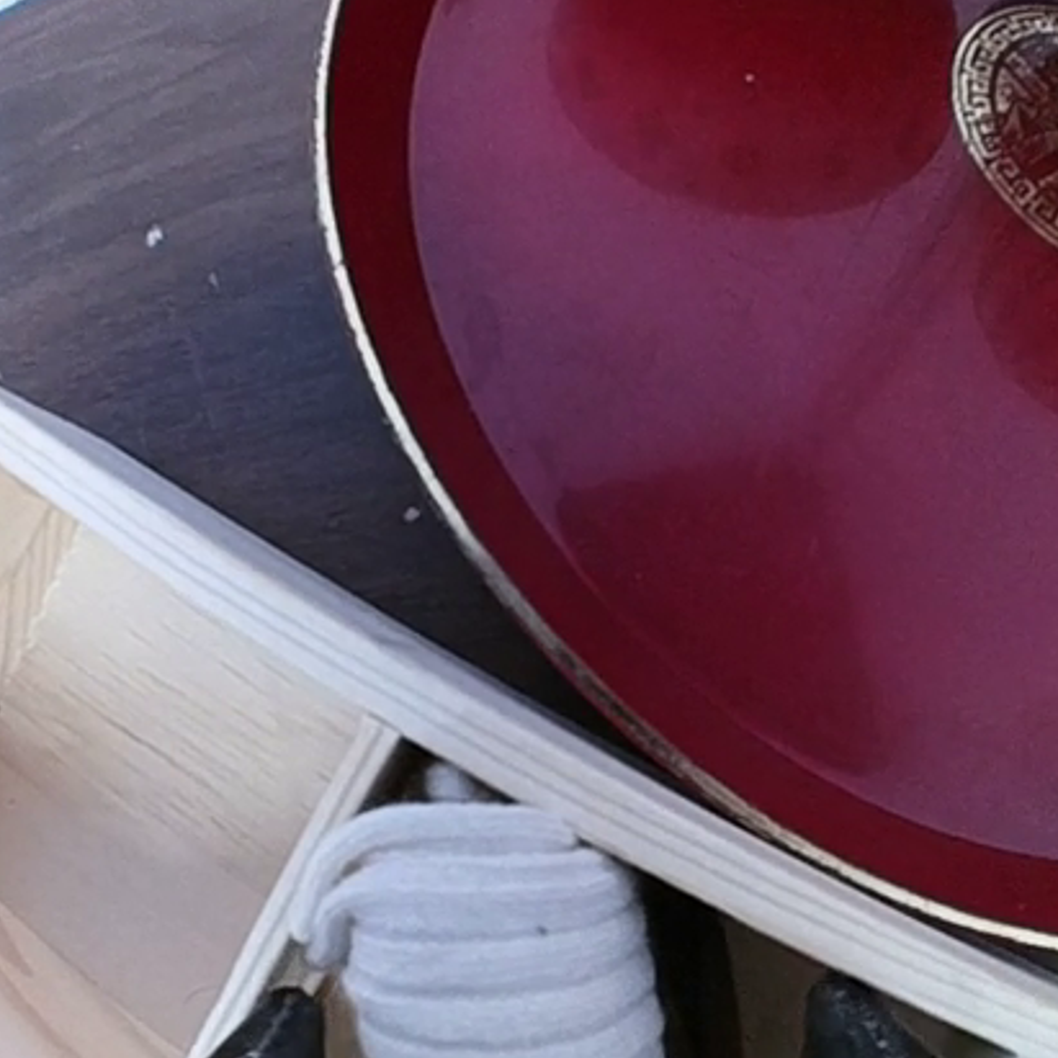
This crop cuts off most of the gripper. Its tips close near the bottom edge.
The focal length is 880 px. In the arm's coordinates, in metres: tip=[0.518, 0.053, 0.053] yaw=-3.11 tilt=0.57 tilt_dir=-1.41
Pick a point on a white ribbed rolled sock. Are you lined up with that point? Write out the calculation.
White ribbed rolled sock: pixel (503, 1010)
Spot straight below the gripper: (566, 1034)
Error right in the picture ≈ -0.005 m
Error up in the picture ≈ 0.007 m
Picture right, in the arm's axes = (cos(yaw), sin(yaw)) = (cos(-3.11), sin(-3.11)) = (-1.000, -0.032)
Picture up, in the arm's axes = (-sin(yaw), cos(yaw)) = (0.032, -1.000)
Move = error right × picture right + error up × picture up = -0.005 × (-1.000, -0.032) + 0.007 × (0.032, -1.000) = (0.005, -0.007) m
New position = tip + move = (0.518, 0.053) + (0.005, -0.007) = (0.523, 0.046) m
Length of the move = √(0.005² + (-0.007)²) = 0.009 m
Lined up (within 0.02 m)? 0.009 < 0.02, so yes
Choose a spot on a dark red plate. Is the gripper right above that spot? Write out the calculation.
Dark red plate: pixel (876, 469)
Spot straight below the gripper: (566, 1034)
Error right in the picture ≈ 0.049 m
Error up in the picture ≈ 0.075 m
Picture right, in the arm's axes = (cos(yaw), sin(yaw)) = (cos(-3.11), sin(-3.11)) = (-1.000, -0.032)
Picture up, in the arm's axes = (-sin(yaw), cos(yaw)) = (0.032, -1.000)
Move = error right × picture right + error up × picture up = 0.049 × (-1.000, -0.032) + 0.075 × (0.032, -1.000) = (-0.047, -0.077) m
New position = tip + move = (0.518, 0.053) + (-0.047, -0.077) = (0.471, -0.024) m
Length of the move = √((-0.047)² + (-0.077)²) = 0.090 m
Lined up (within 0.02 m)? 0.090 ≥ 0.02, so no
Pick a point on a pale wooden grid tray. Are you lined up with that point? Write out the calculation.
Pale wooden grid tray: pixel (567, 765)
Spot straight below the gripper: (566, 1034)
Error right in the picture ≈ 0.001 m
Error up in the picture ≈ 0.033 m
Picture right, in the arm's axes = (cos(yaw), sin(yaw)) = (cos(-3.11), sin(-3.11)) = (-1.000, -0.032)
Picture up, in the arm's axes = (-sin(yaw), cos(yaw)) = (0.032, -1.000)
Move = error right × picture right + error up × picture up = 0.001 × (-1.000, -0.032) + 0.033 × (0.032, -1.000) = (0.000, -0.033) m
New position = tip + move = (0.518, 0.053) + (0.000, -0.033) = (0.518, 0.020) m
Length of the move = √(0.000² + (-0.033)²) = 0.033 m
Lined up (within 0.02 m)? 0.033 ≥ 0.02, so no
